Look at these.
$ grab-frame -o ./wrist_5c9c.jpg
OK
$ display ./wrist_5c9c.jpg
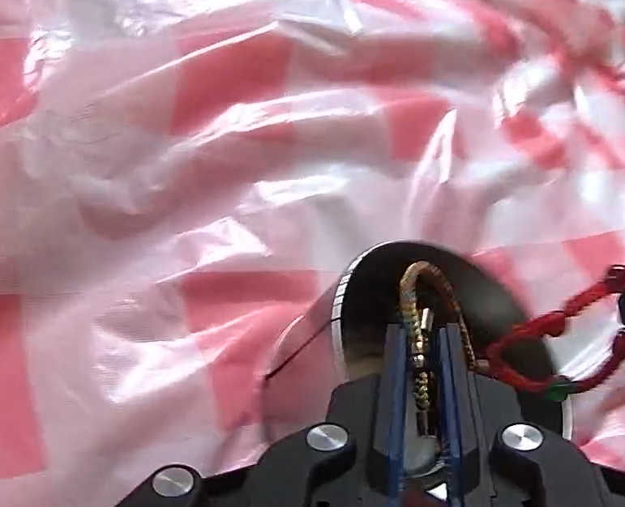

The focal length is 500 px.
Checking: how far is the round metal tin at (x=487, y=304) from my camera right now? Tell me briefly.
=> Roughly 182 mm.
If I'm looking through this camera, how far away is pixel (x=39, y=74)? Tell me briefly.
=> 157 mm.
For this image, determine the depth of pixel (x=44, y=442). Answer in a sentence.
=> The depth is 118 mm.
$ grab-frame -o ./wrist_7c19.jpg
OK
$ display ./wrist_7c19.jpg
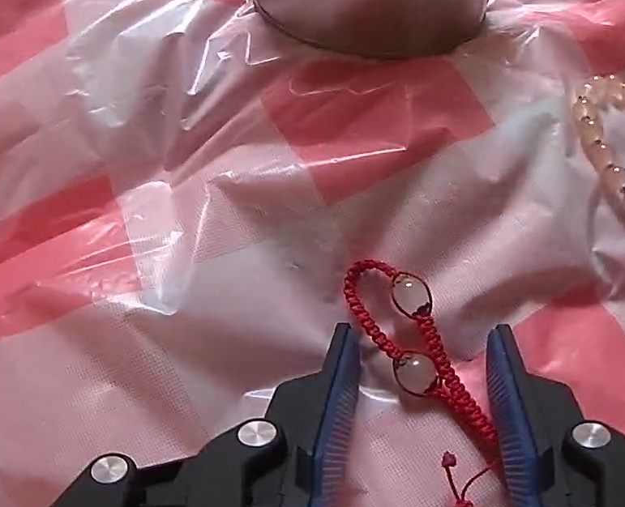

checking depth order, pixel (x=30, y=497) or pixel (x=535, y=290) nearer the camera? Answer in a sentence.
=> That's pixel (x=30, y=497).
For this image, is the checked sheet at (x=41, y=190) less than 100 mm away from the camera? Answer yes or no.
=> No.
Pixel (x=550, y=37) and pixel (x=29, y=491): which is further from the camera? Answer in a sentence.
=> Pixel (x=550, y=37) is more distant.
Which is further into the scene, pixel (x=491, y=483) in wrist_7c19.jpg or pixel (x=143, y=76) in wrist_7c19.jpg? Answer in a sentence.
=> Pixel (x=143, y=76) in wrist_7c19.jpg is the more distant one.
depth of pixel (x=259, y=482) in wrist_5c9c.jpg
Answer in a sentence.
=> It's 74 mm away.
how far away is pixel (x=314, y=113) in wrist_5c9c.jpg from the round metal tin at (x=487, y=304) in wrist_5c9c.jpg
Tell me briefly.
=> Close to 113 mm.
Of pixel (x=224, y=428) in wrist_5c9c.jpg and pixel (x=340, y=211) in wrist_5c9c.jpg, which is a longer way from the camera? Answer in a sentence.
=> My answer is pixel (x=340, y=211) in wrist_5c9c.jpg.
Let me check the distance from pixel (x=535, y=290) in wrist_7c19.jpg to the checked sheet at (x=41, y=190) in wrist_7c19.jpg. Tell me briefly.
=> About 146 mm, straight-line.
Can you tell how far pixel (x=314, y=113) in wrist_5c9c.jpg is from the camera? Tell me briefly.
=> 221 mm from the camera.
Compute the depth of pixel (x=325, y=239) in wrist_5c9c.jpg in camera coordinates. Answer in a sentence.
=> I'd estimate 204 mm.
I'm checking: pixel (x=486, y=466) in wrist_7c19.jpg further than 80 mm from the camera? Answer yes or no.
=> Yes.
